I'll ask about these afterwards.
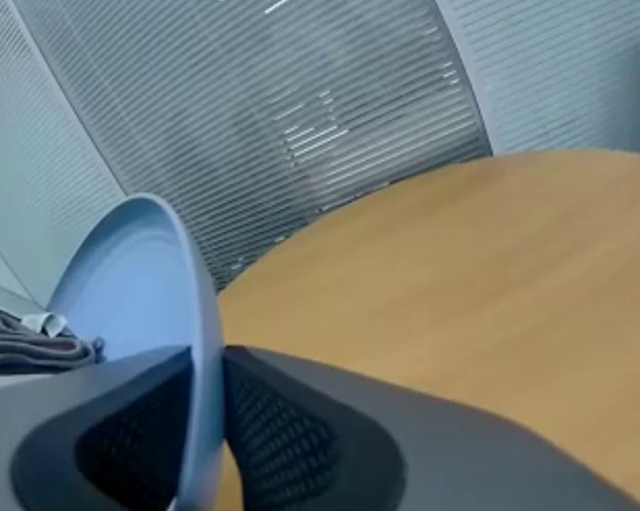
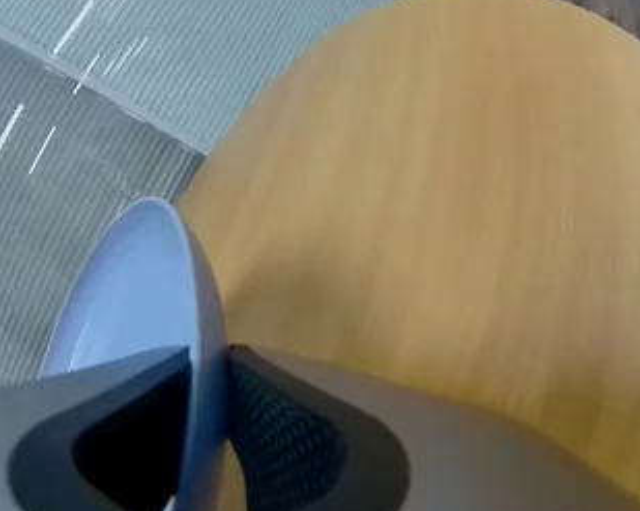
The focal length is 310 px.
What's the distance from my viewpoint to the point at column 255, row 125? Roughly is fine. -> ~21 inches
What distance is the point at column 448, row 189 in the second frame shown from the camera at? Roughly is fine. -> ~8 inches
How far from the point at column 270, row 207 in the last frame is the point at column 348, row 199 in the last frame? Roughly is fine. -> ~5 inches
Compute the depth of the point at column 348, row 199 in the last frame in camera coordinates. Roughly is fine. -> ~11 inches
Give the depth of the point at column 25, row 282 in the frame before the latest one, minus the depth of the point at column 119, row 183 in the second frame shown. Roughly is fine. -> 21 inches
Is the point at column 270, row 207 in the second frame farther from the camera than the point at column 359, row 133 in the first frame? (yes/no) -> No
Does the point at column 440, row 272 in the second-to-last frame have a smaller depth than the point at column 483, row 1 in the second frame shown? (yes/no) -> No
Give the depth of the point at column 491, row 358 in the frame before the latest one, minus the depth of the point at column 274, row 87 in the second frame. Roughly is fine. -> -8 inches
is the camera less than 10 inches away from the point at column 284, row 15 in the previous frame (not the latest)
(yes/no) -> No
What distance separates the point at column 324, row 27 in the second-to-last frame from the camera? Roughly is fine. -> ~26 inches
